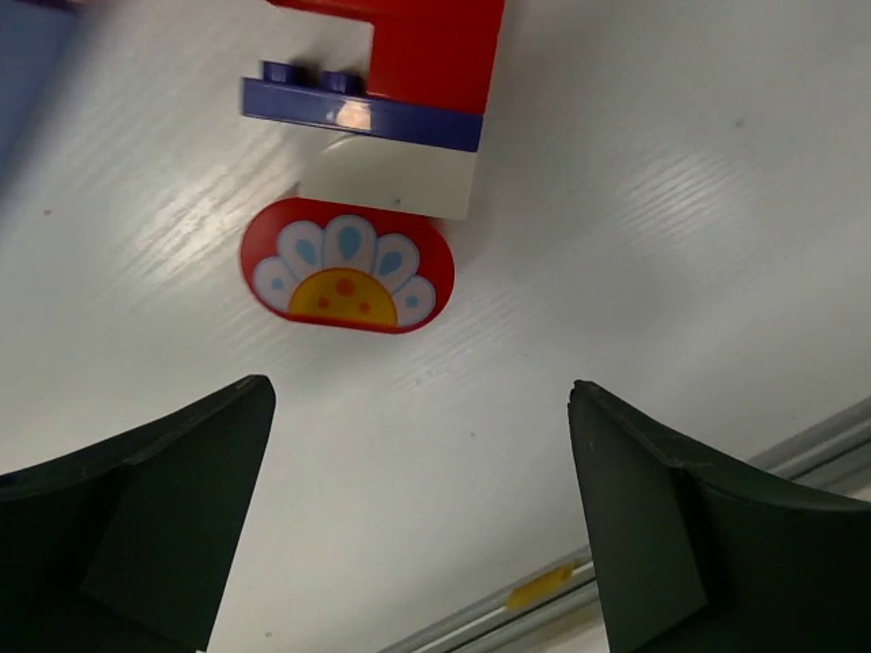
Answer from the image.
Question: From where this photo was taken, how far away is the metal rail at (509,626)? A rough figure will do.
Answer: 27cm from the camera.

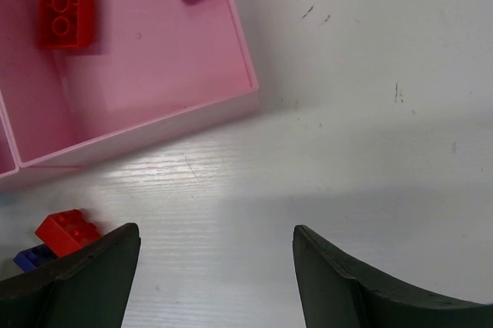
Question: From where this photo was taken, how far away is the end pink tray at (135,128)? A rough figure will do.
Answer: 19cm from the camera.

